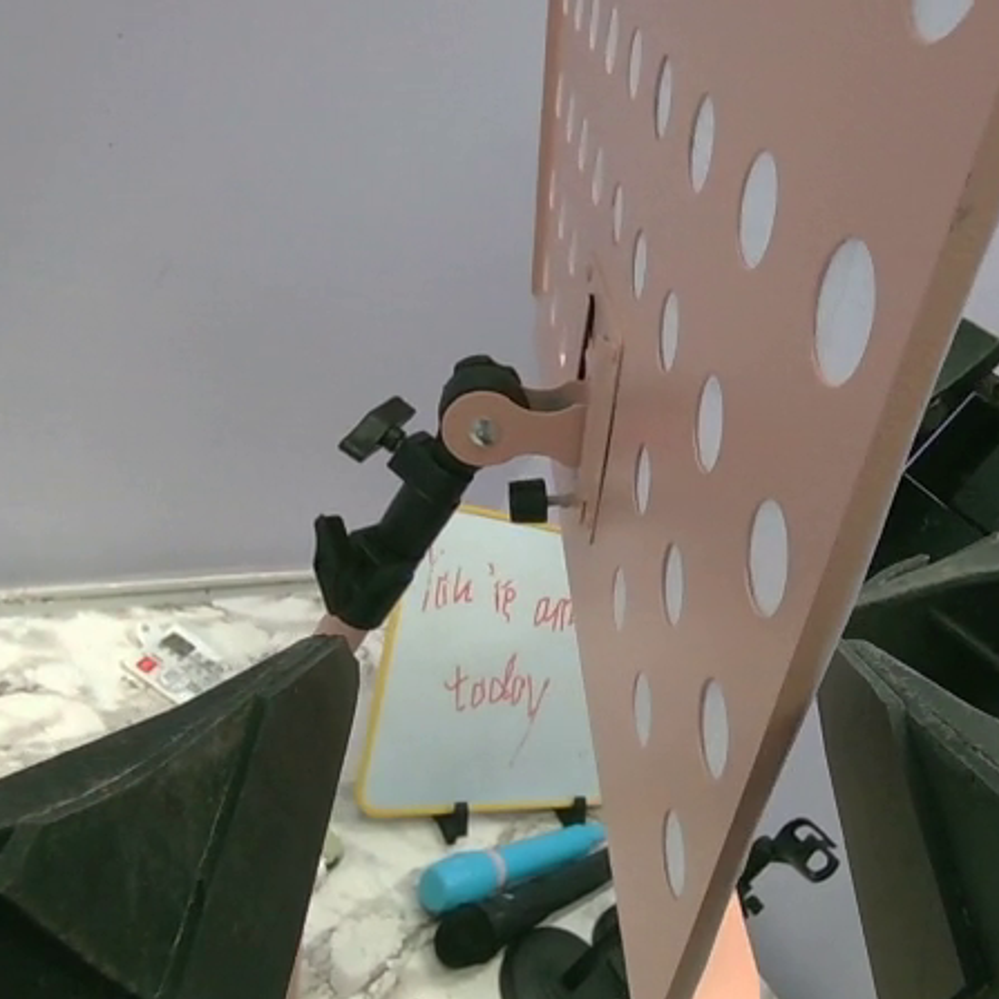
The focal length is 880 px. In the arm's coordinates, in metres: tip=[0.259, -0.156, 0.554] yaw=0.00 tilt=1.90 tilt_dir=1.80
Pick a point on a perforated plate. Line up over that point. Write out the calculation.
Perforated plate: at (778, 179)
Where the gripper would land: (584, 658)
Gap right in the picture ≈ -0.016 m (as if seen from straight overhead; perspective puts the point's pixel right of the landing spot)
Gap up in the picture ≈ 0.019 m
Picture right, in the arm's axes = (cos(yaw), sin(yaw)) = (cos(0.00), sin(0.00)) = (1.000, 0.000)
Picture up, in the arm's axes = (-sin(yaw), cos(yaw)) = (0.000, 1.000)
Move = gap right × picture right + gap up × picture up = -0.016 × (1.000, 0.000) + 0.019 × (0.000, 1.000) = (-0.016, 0.019) m
Target = tip + move = (0.259, -0.156) + (-0.016, 0.019) = (0.243, -0.137) m
Distance to move = √((-0.016)² + 0.019²) = 0.025 m
Lined up before the move (within 0.02 m)? 0.025 ≥ 0.02, so no
